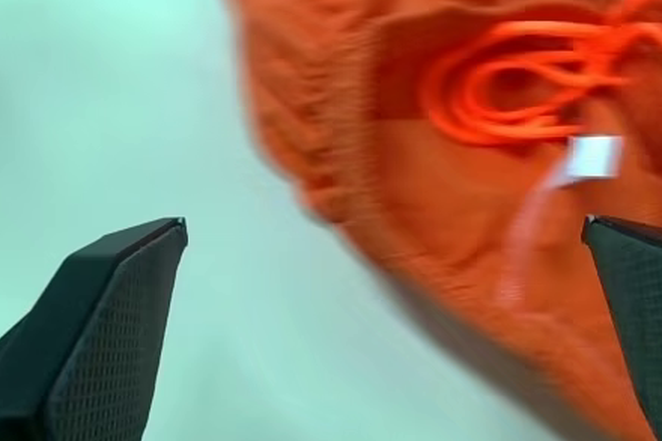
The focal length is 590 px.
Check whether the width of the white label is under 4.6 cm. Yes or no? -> yes
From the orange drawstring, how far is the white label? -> around 3.3 cm
